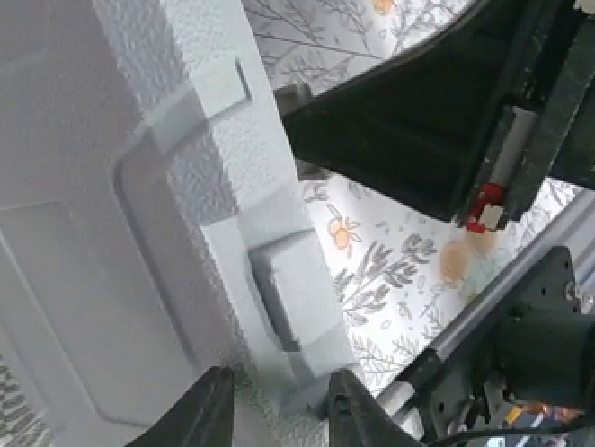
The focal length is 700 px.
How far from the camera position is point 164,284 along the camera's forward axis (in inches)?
5.95

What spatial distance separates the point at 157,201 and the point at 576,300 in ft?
1.55

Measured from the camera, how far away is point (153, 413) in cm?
18.2

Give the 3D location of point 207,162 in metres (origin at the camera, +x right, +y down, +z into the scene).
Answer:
(-0.017, -0.011, 0.136)

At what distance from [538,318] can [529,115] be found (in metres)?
0.25

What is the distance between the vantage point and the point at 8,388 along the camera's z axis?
24.4 cm

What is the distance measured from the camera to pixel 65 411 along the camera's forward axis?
219mm

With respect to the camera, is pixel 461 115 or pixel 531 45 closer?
pixel 531 45

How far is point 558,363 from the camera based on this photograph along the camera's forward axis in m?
0.42

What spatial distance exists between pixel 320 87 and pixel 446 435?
0.22 meters

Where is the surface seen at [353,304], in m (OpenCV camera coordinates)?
(0.030, 0.044, 0.373)

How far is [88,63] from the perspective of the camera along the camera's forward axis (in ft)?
0.44

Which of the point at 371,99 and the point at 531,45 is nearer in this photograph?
the point at 531,45

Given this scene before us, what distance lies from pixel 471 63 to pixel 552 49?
27 millimetres

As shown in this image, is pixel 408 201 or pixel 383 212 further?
pixel 383 212

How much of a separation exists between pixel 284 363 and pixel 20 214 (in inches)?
3.14

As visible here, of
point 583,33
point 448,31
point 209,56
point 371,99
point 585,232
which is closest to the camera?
point 209,56

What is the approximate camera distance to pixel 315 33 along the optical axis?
1.155 feet

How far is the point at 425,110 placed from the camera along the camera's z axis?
0.862 ft

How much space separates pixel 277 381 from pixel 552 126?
13.9 cm

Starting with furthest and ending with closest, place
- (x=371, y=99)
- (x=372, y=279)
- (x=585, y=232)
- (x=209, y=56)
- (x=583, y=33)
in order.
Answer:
(x=585, y=232)
(x=372, y=279)
(x=371, y=99)
(x=583, y=33)
(x=209, y=56)

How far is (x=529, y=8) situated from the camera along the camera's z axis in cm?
23.1

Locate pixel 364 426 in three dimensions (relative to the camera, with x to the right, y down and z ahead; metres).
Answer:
(0.010, 0.031, 0.104)
